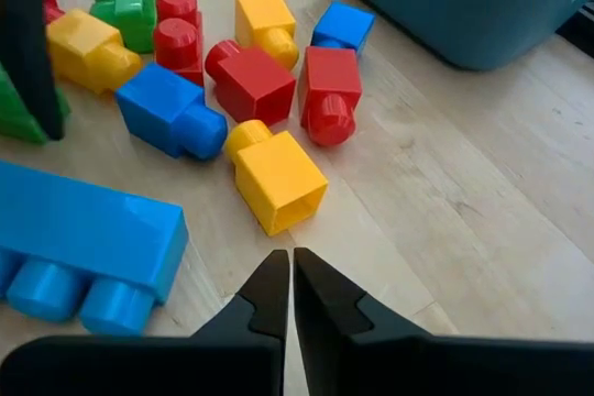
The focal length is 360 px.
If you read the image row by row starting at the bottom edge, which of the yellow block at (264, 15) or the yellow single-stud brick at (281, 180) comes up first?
the yellow single-stud brick
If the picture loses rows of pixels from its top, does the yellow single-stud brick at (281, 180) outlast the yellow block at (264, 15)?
yes
